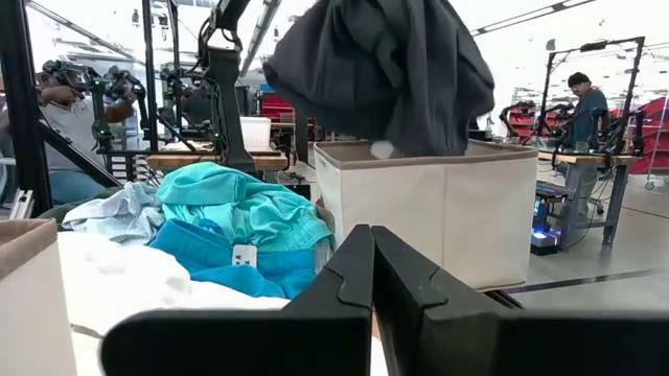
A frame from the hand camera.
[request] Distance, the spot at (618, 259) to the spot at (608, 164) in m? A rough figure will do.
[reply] 0.9 metres
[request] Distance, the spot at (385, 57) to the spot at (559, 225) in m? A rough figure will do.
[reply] 3.6 metres
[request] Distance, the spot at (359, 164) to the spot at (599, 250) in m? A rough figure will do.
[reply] 4.1 metres
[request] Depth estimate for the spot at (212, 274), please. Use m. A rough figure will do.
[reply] 0.4 metres
